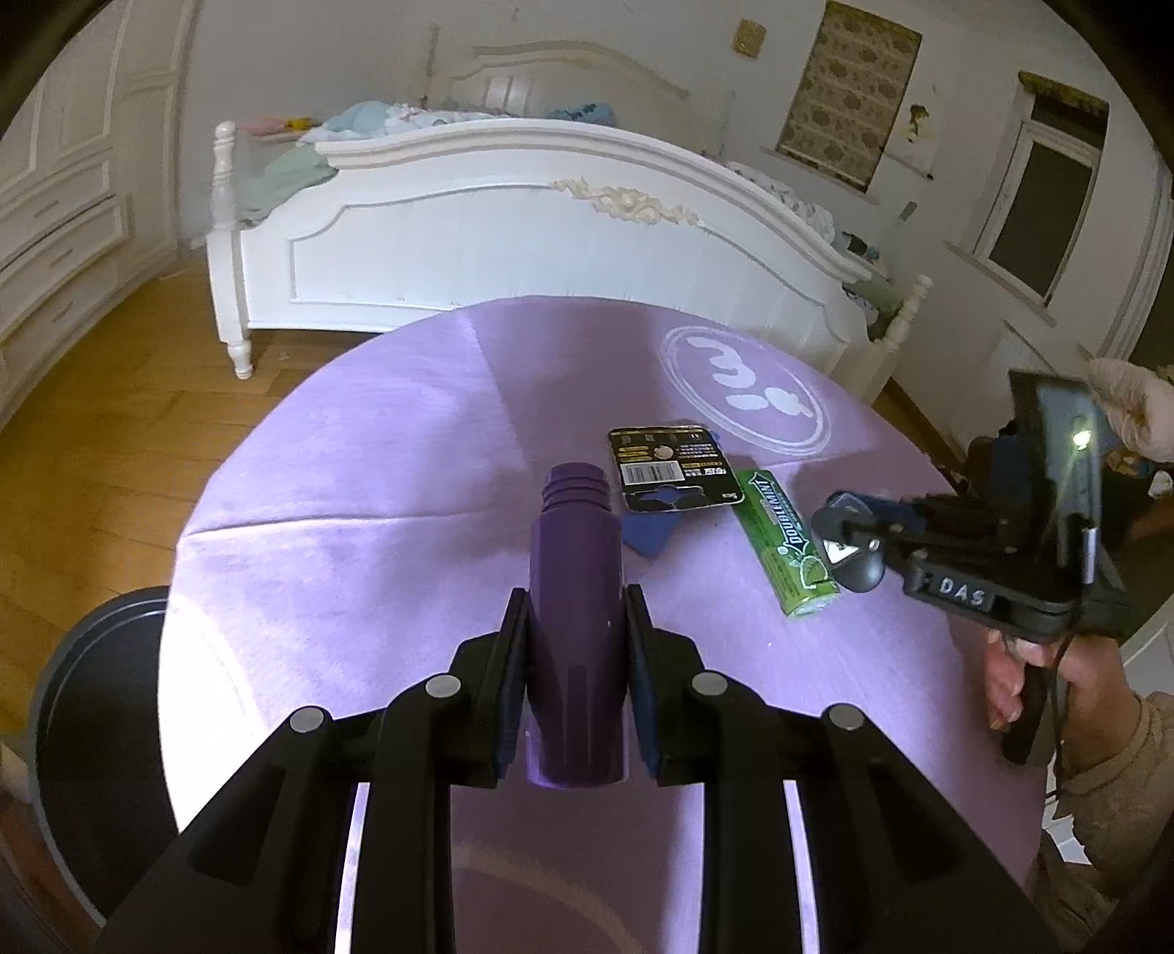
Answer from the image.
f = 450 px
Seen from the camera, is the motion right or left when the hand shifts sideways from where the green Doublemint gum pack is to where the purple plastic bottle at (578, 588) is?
left

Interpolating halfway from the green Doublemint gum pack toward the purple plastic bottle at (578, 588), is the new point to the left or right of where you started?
left

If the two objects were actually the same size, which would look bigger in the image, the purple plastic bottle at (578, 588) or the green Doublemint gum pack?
the purple plastic bottle

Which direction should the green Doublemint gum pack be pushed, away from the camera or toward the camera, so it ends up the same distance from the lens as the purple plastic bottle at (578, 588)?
toward the camera

